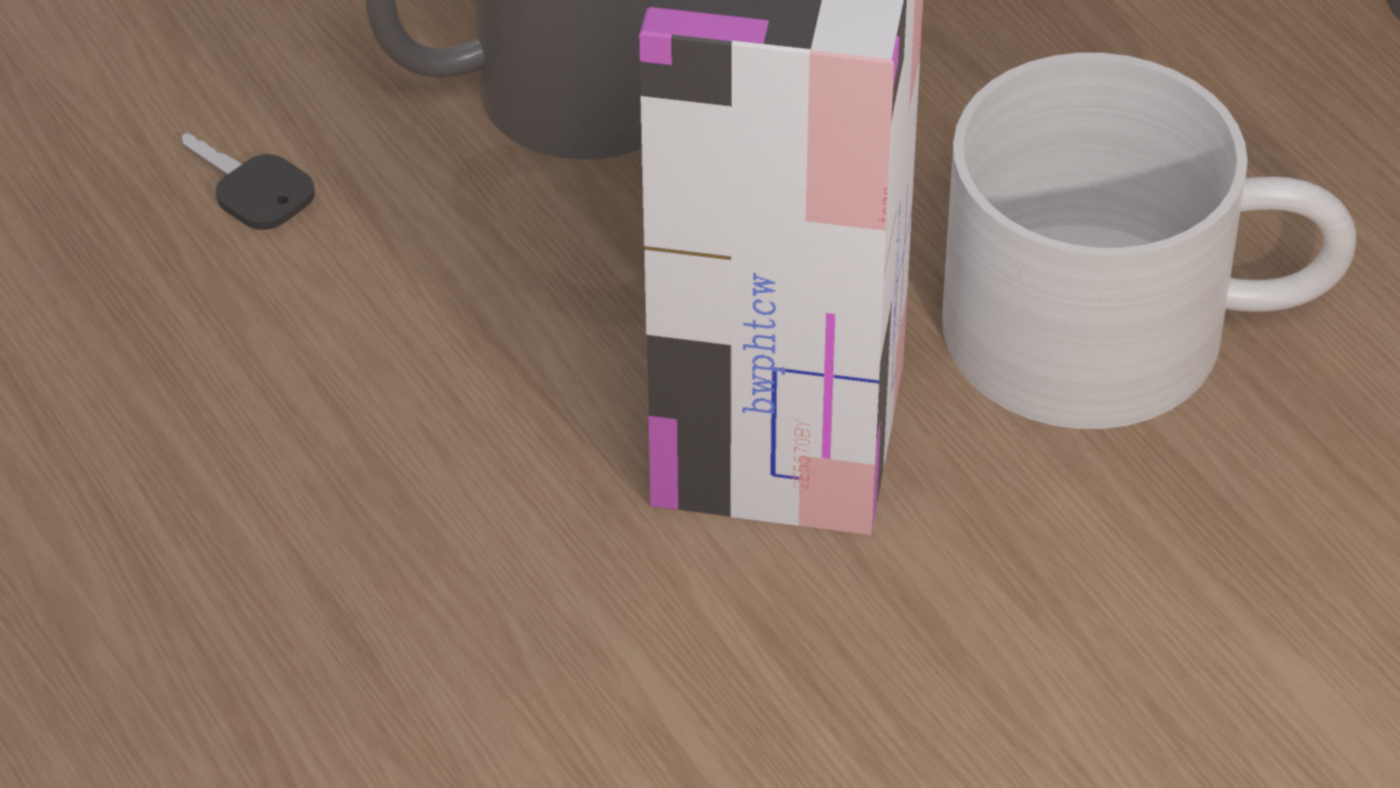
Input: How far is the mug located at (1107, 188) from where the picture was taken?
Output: 113.3 cm
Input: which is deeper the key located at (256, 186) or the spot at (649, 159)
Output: the key located at (256, 186)
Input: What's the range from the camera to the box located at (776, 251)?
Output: 98.1 cm
